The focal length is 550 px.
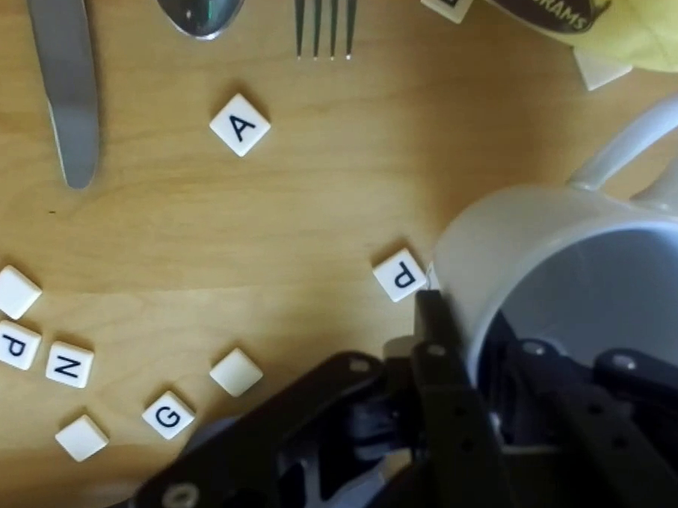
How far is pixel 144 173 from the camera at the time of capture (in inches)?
9.46

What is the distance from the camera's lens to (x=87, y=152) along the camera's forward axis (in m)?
0.236

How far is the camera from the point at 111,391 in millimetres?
269

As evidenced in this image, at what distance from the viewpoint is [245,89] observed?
229 mm

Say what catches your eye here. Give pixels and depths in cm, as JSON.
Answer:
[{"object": "letter tile", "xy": [398, 276], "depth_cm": 24.5}, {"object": "white mug", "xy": [631, 294], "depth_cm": 18.7}]

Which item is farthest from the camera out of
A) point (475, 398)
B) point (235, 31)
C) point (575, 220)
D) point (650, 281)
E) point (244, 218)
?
point (244, 218)

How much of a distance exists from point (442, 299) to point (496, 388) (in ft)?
0.101

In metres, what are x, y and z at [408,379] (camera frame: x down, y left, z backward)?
(0.028, -0.016, -0.123)

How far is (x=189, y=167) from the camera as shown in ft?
0.783

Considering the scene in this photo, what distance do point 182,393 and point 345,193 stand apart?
4.96 inches

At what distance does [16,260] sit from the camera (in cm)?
25.3

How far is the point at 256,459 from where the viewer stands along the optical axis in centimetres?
9.2

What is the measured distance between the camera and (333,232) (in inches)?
9.60

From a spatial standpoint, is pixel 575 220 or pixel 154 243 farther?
pixel 154 243

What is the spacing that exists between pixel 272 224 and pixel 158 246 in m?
0.052

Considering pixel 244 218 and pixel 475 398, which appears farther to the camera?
pixel 244 218

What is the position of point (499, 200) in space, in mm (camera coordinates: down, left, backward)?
(-17, -53, -178)

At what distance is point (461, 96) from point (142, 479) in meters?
0.242
